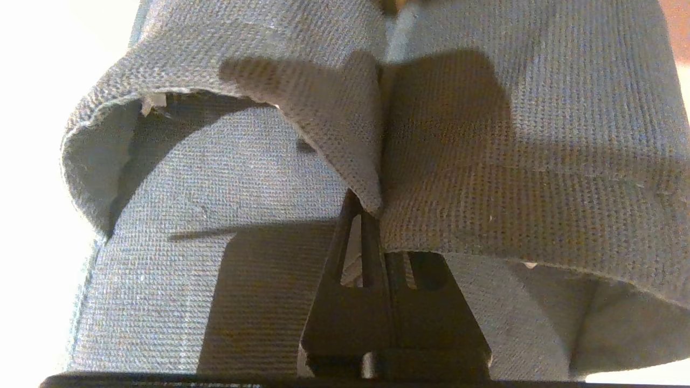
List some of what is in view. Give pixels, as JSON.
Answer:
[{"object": "woven slippers", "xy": [242, 188]}]

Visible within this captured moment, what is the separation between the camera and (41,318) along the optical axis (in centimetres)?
21.9
